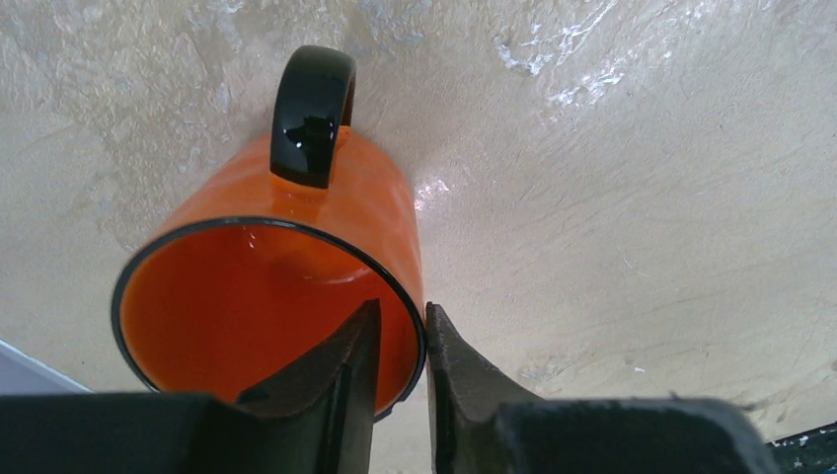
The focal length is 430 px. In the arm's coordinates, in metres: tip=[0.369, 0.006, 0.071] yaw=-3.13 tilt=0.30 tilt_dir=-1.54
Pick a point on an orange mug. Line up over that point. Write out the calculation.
Orange mug: at (286, 246)
Going straight down, the gripper lands at: (402, 310)
Offset right in the picture ≈ -0.056 m
Offset up in the picture ≈ -0.007 m (measured in the arm's xy plane; from this camera angle, the point appears above the landing spot)
Picture right, in the arm's axes = (cos(yaw), sin(yaw)) = (cos(-3.13), sin(-3.13)) = (-1.000, -0.012)
Picture up, in the arm's axes = (-sin(yaw), cos(yaw)) = (0.012, -1.000)
Move = offset right × picture right + offset up × picture up = -0.056 × (-1.000, -0.012) + (-0.007) × (0.012, -1.000) = (0.056, 0.008) m
Goal = tip + move = (0.369, 0.006) + (0.056, 0.008) = (0.425, 0.014) m
Length of the move = √(0.056² + 0.008²) = 0.057 m
Lined up before the move (within 0.02 m)? 0.057 ≥ 0.02, so no
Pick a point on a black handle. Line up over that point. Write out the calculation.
Black handle: at (315, 96)
Going straight down, the gripper lands at: (402, 310)
Offset right in the picture ≈ -0.018 m
Offset up in the picture ≈ 0.075 m
Picture right, in the arm's axes = (cos(yaw), sin(yaw)) = (cos(-3.13), sin(-3.13)) = (-1.000, -0.012)
Picture up, in the arm's axes = (-sin(yaw), cos(yaw)) = (0.012, -1.000)
Move = offset right × picture right + offset up × picture up = -0.018 × (-1.000, -0.012) + 0.075 × (0.012, -1.000) = (0.019, -0.075) m
Goal = tip + move = (0.369, 0.006) + (0.019, -0.075) = (0.388, -0.069) m
Length of the move = √(0.019² + (-0.075)²) = 0.077 m
Lined up before the move (within 0.02 m)? 0.077 ≥ 0.02, so no
